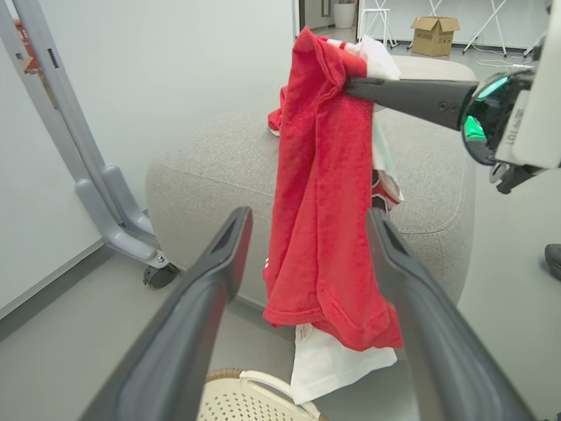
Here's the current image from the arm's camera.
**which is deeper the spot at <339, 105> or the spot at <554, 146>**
The spot at <339, 105>

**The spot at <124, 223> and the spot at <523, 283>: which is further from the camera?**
The spot at <124, 223>

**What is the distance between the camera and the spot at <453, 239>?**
Around 0.334 metres

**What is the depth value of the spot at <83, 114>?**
Around 0.634 metres

